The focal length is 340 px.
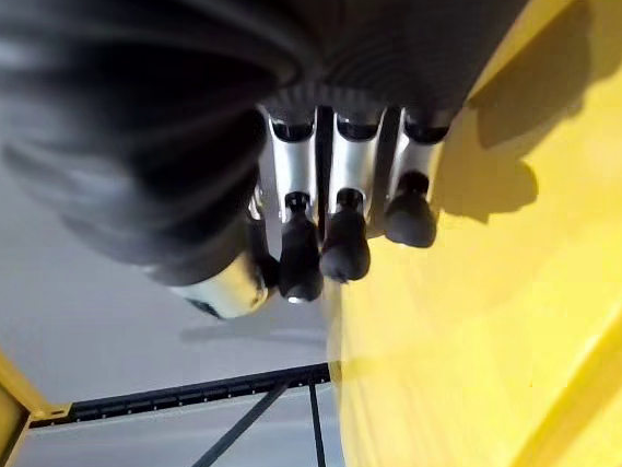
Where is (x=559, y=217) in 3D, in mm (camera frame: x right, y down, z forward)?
(73, -5, 103)

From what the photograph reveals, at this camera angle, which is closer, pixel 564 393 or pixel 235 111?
pixel 235 111

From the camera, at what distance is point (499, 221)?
4.97 inches

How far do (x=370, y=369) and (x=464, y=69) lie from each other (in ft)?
0.723

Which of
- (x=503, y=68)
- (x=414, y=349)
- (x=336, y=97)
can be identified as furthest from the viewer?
(x=414, y=349)

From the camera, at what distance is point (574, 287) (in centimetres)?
10.1

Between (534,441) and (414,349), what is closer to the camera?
(534,441)

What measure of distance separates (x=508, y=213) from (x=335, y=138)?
6.8cm

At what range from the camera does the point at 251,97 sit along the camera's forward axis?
0.072 m

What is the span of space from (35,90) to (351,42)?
0.054 m

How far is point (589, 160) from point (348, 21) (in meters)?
0.074

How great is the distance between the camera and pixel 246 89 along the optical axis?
0.205 feet

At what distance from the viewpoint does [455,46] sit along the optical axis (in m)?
0.074

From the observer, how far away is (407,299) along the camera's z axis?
0.178 meters

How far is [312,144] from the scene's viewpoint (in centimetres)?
10.5

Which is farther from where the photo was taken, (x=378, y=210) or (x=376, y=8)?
(x=378, y=210)

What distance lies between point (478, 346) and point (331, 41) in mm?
122

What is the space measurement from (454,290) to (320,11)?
0.399 ft

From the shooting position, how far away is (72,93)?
0.051 m

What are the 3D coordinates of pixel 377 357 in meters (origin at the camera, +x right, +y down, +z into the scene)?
(0.045, 0.084, 0.233)

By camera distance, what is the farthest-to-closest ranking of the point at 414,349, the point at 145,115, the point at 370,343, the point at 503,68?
1. the point at 370,343
2. the point at 414,349
3. the point at 503,68
4. the point at 145,115

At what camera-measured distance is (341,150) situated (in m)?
0.100

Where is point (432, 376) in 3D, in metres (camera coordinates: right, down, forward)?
(0.057, 0.067, 0.161)
